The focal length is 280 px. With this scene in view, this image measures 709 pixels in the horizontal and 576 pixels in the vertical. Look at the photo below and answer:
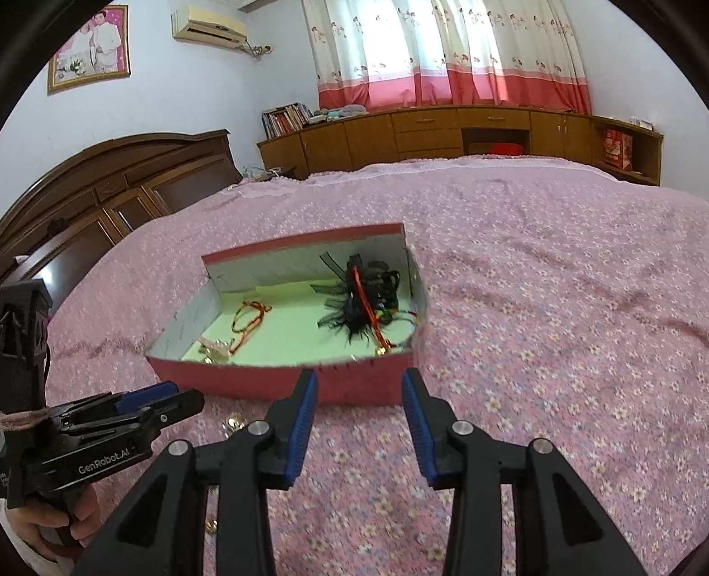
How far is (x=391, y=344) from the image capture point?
24.1 centimetres

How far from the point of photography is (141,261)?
0.574 metres

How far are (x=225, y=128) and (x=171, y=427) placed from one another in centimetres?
212.0

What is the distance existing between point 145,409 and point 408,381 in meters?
0.152

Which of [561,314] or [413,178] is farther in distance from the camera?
[413,178]

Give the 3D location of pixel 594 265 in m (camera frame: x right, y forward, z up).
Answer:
(0.284, 0.237, 0.033)

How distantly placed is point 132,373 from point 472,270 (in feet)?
1.491

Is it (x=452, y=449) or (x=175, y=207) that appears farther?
(x=175, y=207)

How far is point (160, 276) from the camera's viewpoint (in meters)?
0.518

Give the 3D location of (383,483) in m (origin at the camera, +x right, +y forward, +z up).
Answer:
(0.018, 0.141, -0.121)

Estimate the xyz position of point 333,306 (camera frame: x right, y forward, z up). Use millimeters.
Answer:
(-23, 312, -21)

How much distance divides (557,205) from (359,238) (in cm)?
34.0

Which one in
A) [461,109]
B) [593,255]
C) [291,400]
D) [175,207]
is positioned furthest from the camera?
[461,109]

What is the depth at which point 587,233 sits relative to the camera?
10.91 inches

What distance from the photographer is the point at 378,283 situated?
0.269 meters

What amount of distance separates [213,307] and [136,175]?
1.216m

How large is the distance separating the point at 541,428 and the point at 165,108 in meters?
1.954

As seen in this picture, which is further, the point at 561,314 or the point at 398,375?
the point at 561,314

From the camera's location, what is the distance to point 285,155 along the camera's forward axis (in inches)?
82.00

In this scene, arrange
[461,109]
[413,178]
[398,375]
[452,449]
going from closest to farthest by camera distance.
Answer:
[452,449]
[398,375]
[413,178]
[461,109]

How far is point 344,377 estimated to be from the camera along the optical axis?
17.8cm

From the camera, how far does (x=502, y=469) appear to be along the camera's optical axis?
2.33 inches

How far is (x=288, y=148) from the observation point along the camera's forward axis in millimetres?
2050
